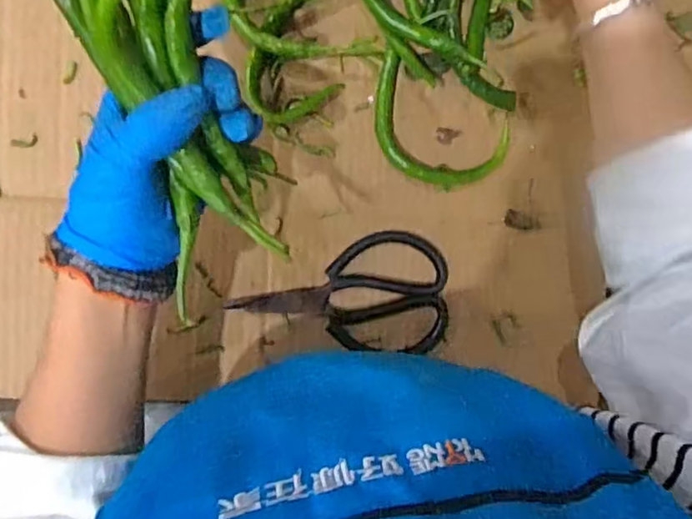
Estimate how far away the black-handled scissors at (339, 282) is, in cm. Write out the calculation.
Opposite edges: (225, 305), (448, 317)
Real size across the line of sight ≈ 17.4 cm
Size in pixels = √((448 − 225)² + (317 − 305)²) = 223 px
Focal length ≈ 620 px
Depth = focal length × real size ÷ size in pixels = 620 × 17.4 ÷ 223 = 48.4 cm
